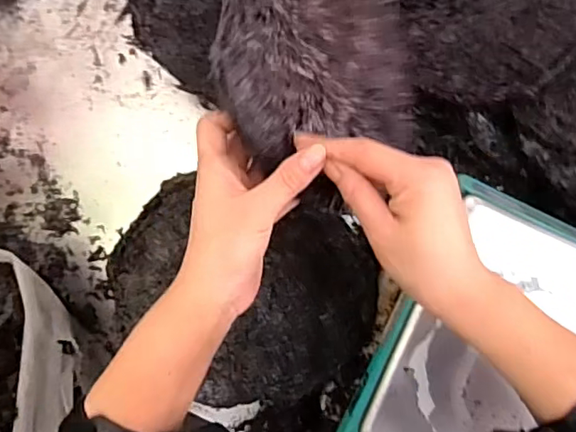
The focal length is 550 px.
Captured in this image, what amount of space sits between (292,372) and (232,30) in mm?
343

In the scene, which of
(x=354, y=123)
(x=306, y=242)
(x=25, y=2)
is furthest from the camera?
(x=25, y=2)

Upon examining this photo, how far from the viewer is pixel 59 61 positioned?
2.099 feet

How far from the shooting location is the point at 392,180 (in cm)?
31.2

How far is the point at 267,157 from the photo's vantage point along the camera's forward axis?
0.35m

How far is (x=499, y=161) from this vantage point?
1.913 ft

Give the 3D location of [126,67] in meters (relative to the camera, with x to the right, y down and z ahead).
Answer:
(-0.173, -0.162, 0.637)

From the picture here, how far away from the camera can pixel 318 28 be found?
1.288 ft

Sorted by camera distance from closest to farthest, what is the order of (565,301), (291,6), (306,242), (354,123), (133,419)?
1. (133,419)
2. (291,6)
3. (354,123)
4. (565,301)
5. (306,242)

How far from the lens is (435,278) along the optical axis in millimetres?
314

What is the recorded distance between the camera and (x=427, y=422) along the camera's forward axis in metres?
0.46

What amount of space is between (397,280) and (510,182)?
1.211 feet

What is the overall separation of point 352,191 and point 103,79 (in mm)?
413

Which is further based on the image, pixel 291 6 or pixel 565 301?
pixel 565 301

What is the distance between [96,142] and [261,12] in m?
0.34

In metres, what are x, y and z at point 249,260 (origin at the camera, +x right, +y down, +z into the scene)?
(-0.021, 0.027, 0.331)

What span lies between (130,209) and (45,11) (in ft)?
0.76

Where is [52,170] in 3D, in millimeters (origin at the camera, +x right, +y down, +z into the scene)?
(-253, -49, 640)

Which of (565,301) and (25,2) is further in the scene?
(25,2)

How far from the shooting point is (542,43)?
52.5 cm

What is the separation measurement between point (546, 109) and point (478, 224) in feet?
0.54

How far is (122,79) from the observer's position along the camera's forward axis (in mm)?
638

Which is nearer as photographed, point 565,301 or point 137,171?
point 565,301
